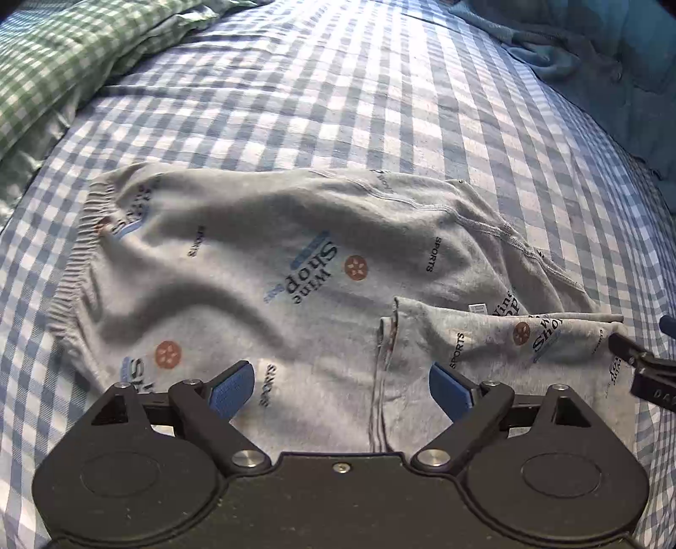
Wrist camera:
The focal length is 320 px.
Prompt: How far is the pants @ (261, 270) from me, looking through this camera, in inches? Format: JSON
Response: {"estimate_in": 7.5}

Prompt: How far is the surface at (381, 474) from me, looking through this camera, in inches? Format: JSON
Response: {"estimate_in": 2.2}

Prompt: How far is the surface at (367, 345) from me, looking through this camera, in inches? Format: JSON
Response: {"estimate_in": 7.8}

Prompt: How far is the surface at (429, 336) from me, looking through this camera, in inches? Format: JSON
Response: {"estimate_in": 7.7}

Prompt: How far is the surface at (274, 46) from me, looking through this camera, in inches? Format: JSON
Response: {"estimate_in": 12.2}

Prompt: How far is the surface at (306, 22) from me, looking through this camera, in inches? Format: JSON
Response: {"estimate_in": 14.0}

